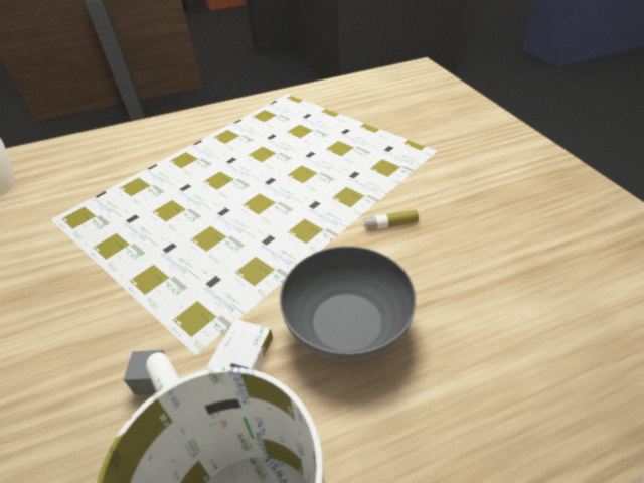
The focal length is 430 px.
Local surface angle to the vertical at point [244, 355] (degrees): 90
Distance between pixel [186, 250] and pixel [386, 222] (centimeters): 16.2
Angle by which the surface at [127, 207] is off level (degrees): 0
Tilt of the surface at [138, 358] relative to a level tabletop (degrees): 0
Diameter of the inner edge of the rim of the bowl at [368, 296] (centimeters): 8.1
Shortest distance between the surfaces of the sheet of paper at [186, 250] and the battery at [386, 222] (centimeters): 1.0
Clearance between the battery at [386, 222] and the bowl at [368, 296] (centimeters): 5.3
